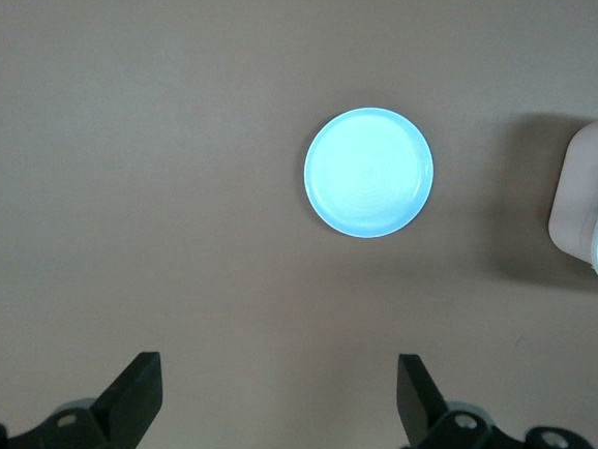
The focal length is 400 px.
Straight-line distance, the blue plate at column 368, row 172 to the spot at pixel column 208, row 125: 24.1 cm.
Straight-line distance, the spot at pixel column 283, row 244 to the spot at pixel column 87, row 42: 39.6 cm.
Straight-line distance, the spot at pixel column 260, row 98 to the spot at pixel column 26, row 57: 33.1 cm.
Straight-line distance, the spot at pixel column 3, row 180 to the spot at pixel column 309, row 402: 57.8 cm.
